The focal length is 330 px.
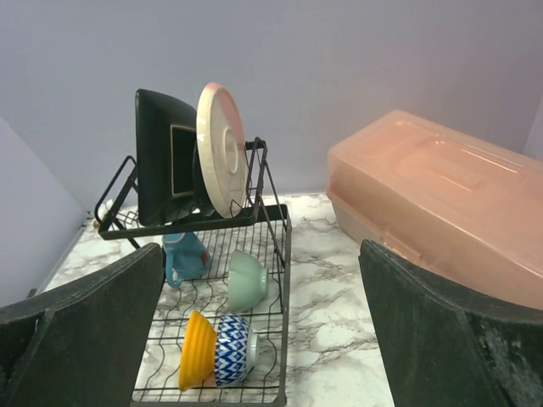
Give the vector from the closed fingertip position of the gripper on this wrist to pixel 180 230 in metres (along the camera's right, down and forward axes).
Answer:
(-0.137, 0.019, 0.361)

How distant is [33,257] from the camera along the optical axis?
2.870 ft

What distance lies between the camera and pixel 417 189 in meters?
0.502

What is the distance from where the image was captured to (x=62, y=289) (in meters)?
0.093

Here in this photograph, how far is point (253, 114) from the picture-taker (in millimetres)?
739

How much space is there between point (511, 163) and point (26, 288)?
1.091 meters

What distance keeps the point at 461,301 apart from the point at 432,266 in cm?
47.7

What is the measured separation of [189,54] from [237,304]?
495 mm

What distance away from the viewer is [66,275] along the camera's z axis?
846mm

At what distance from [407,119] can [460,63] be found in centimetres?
13.7

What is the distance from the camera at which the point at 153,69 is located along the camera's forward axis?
2.281 feet

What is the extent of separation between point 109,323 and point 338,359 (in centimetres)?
52.9

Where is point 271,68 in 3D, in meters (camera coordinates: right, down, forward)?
(-0.004, -0.273, 0.660)

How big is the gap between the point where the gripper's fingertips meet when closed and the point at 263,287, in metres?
0.470

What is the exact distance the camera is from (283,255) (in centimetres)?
72.7

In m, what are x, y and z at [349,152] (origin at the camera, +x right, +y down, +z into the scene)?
(0.137, -0.096, 0.600)

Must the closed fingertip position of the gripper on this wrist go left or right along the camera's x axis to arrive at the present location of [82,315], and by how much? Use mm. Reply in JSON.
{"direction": "left", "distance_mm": 44}

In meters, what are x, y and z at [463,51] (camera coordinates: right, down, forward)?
(0.340, -0.276, 0.590)

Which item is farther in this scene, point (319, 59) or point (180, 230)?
point (319, 59)

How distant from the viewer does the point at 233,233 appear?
819 mm

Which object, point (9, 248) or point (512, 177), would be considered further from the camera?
point (9, 248)

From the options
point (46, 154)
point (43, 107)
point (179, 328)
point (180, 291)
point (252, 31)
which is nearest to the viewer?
point (252, 31)

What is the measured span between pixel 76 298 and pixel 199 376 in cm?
48.3

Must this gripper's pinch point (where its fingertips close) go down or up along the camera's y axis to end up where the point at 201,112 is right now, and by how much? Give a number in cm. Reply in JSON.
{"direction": "up", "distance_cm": 14.1}

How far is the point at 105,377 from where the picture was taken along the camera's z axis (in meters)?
0.097

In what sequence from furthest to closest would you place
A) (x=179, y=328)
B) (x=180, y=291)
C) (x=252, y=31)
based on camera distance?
(x=180, y=291)
(x=179, y=328)
(x=252, y=31)

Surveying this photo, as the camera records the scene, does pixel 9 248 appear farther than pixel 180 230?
Yes
